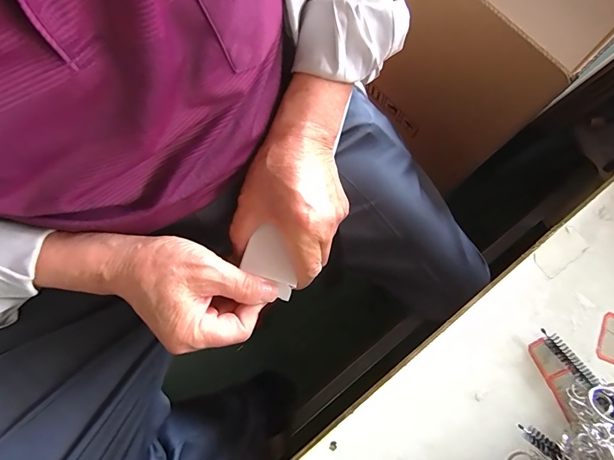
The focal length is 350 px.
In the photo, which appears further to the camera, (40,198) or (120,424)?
(120,424)

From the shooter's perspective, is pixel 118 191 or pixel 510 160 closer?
pixel 118 191

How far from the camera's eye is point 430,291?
43.4 centimetres

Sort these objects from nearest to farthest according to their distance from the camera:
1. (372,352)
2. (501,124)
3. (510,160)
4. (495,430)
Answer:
(495,430), (501,124), (372,352), (510,160)

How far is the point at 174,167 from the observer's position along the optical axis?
0.26 metres

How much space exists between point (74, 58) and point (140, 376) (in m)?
0.31

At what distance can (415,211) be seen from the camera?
424 millimetres

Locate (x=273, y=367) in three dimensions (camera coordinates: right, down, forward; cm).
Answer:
(-6.7, 29.0, 75.7)

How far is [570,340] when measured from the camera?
24.4 centimetres

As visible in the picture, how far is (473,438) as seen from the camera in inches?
9.45

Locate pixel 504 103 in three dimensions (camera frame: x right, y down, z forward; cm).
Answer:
(29.5, -18.8, 50.0)

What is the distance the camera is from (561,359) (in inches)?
9.50

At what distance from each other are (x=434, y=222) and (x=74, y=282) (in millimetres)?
366

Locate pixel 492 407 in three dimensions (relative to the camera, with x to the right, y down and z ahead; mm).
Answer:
(134, 128, 243)

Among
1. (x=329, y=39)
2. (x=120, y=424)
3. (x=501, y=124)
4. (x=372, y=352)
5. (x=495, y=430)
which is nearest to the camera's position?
(x=495, y=430)

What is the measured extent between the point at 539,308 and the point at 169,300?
0.904 ft

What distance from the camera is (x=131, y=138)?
0.730 feet

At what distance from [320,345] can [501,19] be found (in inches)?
26.38

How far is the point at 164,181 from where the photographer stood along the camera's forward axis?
0.845ft

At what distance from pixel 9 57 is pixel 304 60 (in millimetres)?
188

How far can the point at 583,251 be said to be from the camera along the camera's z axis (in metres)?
0.26

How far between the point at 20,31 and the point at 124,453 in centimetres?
35.4

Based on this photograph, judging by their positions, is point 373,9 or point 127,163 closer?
point 127,163
